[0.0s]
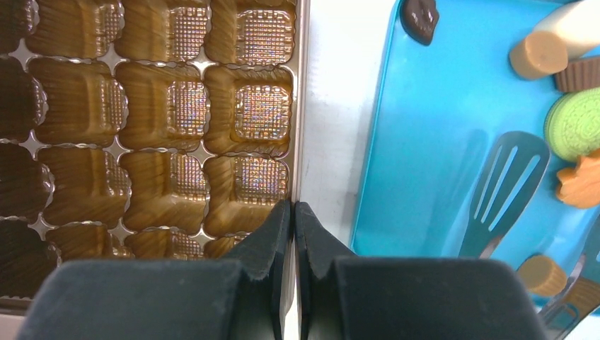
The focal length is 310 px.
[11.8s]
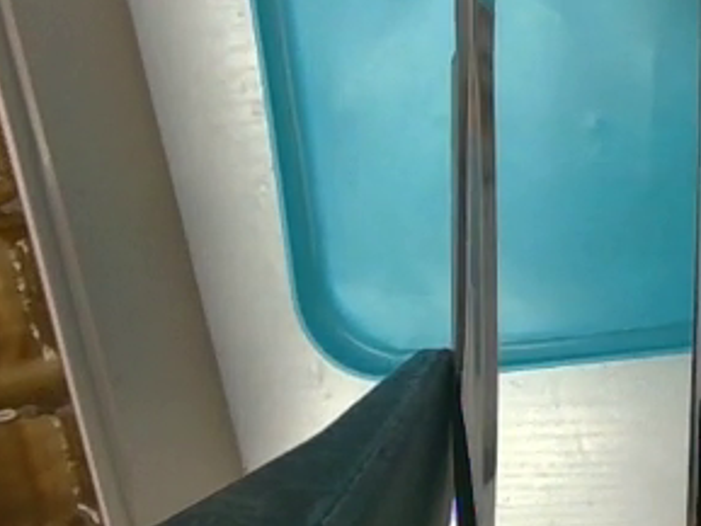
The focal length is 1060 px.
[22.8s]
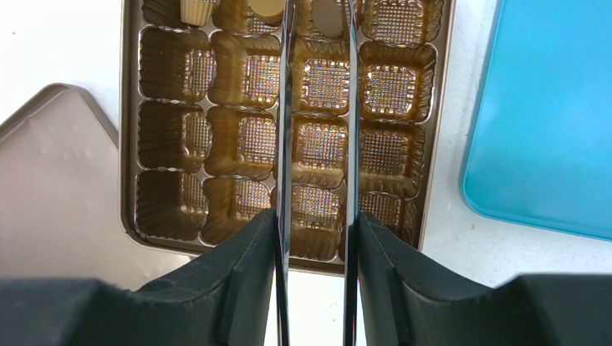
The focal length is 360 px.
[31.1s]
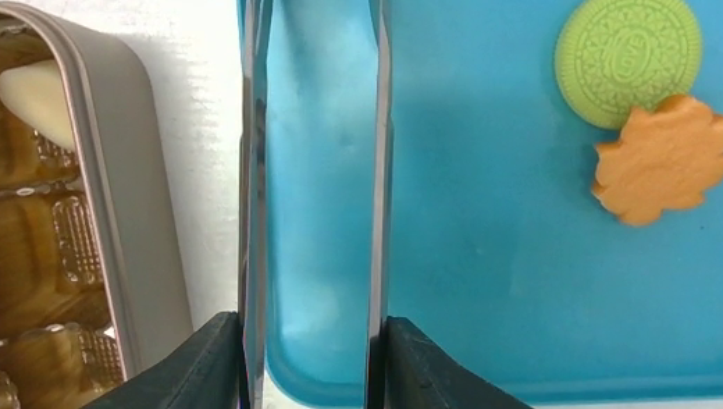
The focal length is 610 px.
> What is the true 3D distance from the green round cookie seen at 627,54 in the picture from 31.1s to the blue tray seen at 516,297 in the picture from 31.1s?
approximately 3 inches
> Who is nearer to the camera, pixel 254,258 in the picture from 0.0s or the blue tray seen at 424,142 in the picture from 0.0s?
pixel 254,258 in the picture from 0.0s
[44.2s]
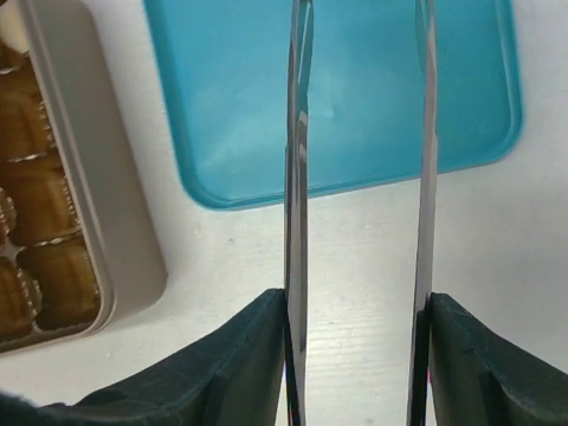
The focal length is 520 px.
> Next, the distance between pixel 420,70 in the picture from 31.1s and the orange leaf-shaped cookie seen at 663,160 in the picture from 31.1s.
approximately 3 inches
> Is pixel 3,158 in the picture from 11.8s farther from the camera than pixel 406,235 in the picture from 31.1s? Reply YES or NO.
YES
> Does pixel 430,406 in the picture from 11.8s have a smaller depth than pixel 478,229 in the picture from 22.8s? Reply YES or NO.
YES
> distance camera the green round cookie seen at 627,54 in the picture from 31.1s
approximately 8 inches
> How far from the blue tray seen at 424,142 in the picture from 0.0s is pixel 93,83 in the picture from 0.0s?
approximately 8 inches
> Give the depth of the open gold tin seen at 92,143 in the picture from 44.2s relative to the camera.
approximately 11 inches
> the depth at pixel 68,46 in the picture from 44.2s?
approximately 11 inches
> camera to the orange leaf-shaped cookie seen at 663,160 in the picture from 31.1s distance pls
approximately 8 inches
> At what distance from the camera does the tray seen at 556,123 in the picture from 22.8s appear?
approximately 9 inches
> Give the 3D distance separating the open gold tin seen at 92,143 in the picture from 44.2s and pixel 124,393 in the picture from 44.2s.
approximately 8 inches
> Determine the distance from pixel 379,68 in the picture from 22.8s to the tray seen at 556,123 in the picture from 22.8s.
approximately 5 inches
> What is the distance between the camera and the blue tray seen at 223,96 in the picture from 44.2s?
approximately 12 inches
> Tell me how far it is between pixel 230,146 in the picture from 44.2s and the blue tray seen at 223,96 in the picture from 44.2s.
approximately 1 inch
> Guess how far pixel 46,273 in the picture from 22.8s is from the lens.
approximately 12 inches
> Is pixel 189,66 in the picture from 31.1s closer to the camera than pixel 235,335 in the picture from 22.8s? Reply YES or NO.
NO
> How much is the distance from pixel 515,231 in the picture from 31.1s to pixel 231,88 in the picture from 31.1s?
approximately 4 inches
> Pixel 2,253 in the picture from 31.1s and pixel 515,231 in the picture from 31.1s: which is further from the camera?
pixel 515,231 in the picture from 31.1s
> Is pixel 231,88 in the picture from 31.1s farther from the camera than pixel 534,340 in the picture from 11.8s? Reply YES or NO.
NO
